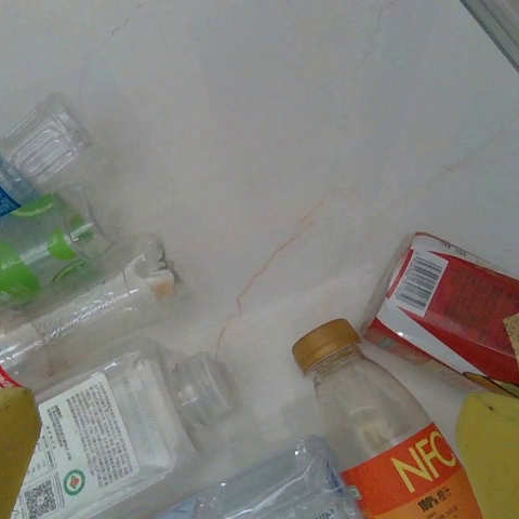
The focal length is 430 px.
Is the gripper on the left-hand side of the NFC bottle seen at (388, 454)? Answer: yes
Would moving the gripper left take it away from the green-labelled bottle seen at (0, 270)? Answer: no
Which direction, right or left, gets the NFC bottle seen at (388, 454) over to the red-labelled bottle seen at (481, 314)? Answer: right
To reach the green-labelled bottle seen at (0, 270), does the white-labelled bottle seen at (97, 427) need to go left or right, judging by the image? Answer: left
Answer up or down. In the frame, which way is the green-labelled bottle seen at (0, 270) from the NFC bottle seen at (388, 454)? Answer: up
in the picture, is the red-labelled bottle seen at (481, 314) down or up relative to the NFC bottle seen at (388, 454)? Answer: up
